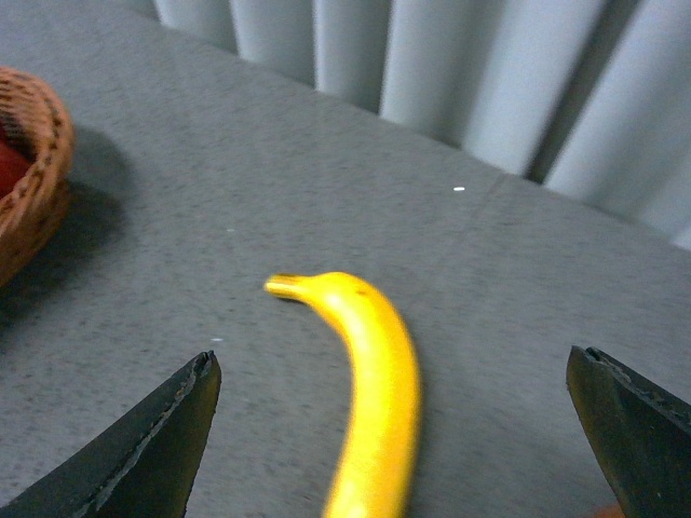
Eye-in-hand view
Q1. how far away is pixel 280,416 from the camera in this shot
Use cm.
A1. 25.1 centimetres

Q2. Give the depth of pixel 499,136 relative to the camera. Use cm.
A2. 38.4 centimetres

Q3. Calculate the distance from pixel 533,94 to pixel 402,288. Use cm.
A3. 18.8 centimetres

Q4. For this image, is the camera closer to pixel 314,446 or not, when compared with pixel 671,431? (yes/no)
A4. no

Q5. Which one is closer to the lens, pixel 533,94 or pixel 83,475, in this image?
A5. pixel 83,475

